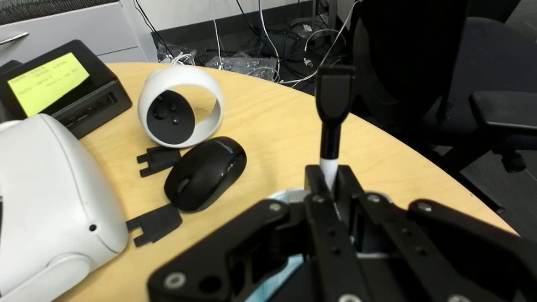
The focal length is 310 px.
Measure longest side of the black mouse.
Answer: In the real world, the longest dimension of the black mouse is about 9.3 centimetres.
Judging by the image, how wide do you think the black mouse is?
Answer: The estimated width of the black mouse is 5.9 centimetres.
how far apart the yellow note near (42,85) and the black mouse near (207,170)
Answer: A straight line from the yellow note near (42,85) to the black mouse near (207,170) would be 22.9 centimetres long.
